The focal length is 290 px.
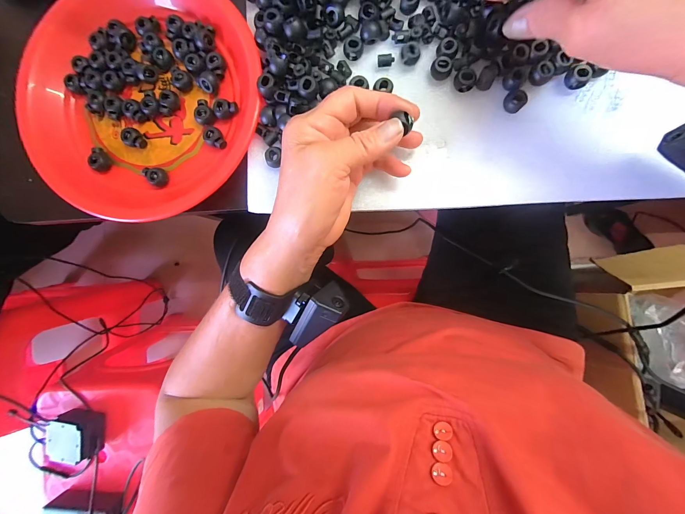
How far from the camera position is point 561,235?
0.387 m

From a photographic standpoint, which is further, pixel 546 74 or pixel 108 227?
pixel 108 227

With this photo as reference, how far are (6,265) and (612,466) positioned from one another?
104.2 cm

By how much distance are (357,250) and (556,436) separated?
883 mm

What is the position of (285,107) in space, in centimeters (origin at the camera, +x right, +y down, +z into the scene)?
(-4.9, -12.8, 25.3)

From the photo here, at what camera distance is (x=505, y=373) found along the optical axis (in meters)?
0.234

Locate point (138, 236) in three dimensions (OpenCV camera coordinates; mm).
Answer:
(-765, -77, 1104)

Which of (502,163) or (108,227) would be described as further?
(108,227)

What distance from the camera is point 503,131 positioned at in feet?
0.832

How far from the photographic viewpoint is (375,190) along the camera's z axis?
0.870 ft

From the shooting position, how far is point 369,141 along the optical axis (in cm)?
20.2

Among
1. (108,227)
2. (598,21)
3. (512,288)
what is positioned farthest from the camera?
(108,227)

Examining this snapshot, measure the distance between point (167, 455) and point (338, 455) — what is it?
0.149 metres

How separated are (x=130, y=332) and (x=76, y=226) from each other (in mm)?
340

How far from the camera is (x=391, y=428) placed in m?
0.211

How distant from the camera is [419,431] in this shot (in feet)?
0.692

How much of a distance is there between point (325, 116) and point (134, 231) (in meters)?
1.179

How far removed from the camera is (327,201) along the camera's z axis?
200mm

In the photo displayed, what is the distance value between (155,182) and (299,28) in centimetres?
19.0

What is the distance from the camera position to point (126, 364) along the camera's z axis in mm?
728

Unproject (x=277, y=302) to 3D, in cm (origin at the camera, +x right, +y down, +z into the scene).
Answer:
(-5.4, 3.8, 24.7)

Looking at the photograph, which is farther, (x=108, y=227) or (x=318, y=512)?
(x=108, y=227)

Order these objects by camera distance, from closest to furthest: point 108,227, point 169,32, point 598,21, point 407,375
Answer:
point 598,21, point 407,375, point 169,32, point 108,227
